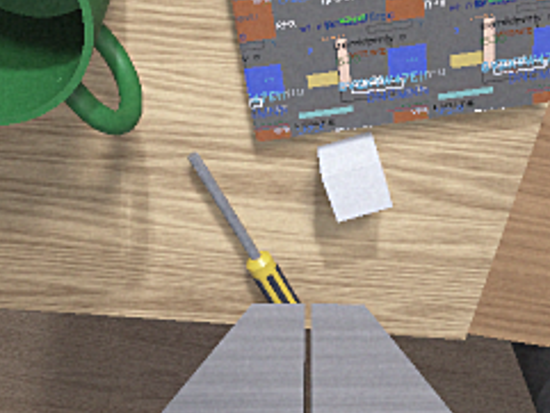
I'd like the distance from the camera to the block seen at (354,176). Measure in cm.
39.8 cm
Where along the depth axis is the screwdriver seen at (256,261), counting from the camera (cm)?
44.7 cm
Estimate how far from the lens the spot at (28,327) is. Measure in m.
1.375 m
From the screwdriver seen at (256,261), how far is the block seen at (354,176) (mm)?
81 mm
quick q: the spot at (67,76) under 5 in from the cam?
No
